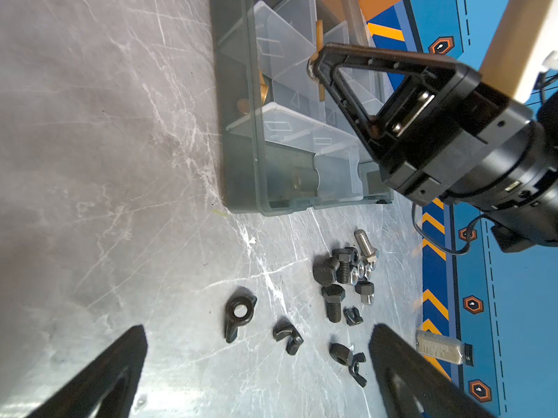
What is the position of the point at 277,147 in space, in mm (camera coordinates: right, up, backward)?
(-3, 61, -246)

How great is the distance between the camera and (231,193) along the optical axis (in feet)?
0.59

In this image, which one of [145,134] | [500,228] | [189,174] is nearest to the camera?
[145,134]

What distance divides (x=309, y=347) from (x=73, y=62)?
306 millimetres

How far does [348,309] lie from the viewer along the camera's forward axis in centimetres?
35.3

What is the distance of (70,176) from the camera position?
113mm

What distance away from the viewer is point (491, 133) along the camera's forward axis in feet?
0.41

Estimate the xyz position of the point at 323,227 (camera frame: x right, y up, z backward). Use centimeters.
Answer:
(5.6, -2.2, -31.1)

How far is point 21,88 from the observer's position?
101mm

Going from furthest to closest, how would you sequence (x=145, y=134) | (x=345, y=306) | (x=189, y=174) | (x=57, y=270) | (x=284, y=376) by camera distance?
(x=345, y=306) > (x=284, y=376) > (x=189, y=174) > (x=145, y=134) > (x=57, y=270)

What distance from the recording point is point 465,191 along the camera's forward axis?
0.568 feet

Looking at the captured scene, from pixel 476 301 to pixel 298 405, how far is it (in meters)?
0.72

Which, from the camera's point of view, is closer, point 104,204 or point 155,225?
point 104,204

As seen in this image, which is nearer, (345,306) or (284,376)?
(284,376)

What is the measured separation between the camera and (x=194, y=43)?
0.18 m

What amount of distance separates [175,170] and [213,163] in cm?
3.3

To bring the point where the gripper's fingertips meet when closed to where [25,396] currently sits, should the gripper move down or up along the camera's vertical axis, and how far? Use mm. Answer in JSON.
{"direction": "down", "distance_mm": 31}

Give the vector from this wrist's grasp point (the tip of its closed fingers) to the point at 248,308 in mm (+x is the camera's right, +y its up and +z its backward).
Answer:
(-16, -24, -91)

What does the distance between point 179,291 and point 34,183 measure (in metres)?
0.10

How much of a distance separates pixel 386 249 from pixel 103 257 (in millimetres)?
494

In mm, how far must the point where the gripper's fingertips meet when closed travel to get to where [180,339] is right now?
91

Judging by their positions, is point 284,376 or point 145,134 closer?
point 145,134

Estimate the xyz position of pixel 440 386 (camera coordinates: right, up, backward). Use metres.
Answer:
(0.043, -0.045, -0.068)

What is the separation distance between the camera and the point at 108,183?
0.416ft

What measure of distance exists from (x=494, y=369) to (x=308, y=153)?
767 mm

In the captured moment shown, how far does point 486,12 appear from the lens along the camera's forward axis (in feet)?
1.54

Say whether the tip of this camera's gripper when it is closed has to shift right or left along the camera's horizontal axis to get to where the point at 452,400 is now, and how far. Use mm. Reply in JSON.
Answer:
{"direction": "right", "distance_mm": 53}
